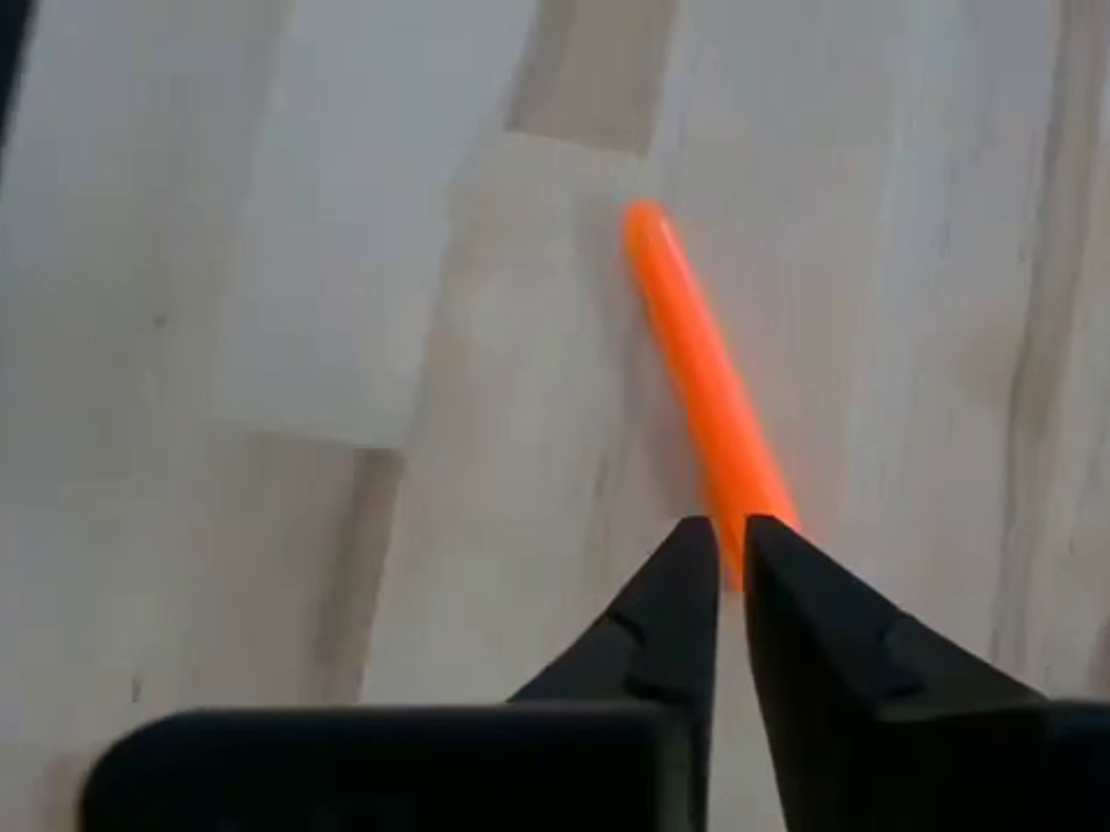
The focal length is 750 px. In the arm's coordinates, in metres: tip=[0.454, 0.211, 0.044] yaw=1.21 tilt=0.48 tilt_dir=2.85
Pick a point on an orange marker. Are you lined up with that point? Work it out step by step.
Orange marker: pixel (745, 484)
Spot straight below the gripper: (724, 533)
Error right in the picture ≈ 0.004 m
Error up in the picture ≈ 0.010 m
Picture right, in the arm's axes = (cos(yaw), sin(yaw)) = (cos(1.21), sin(1.21)) = (0.353, 0.936)
Picture up, in the arm's axes = (-sin(yaw), cos(yaw)) = (-0.936, 0.353)
Move = error right × picture right + error up × picture up = 0.004 × (0.353, 0.936) + 0.010 × (-0.936, 0.353) = (-0.008, 0.007) m
Target = tip + move = (0.454, 0.211) + (-0.008, 0.007) = (0.446, 0.218) m
Distance to move = √((-0.008)² + 0.007²) = 0.011 m
Lined up (within 0.02 m)? 0.011 < 0.02, so yes
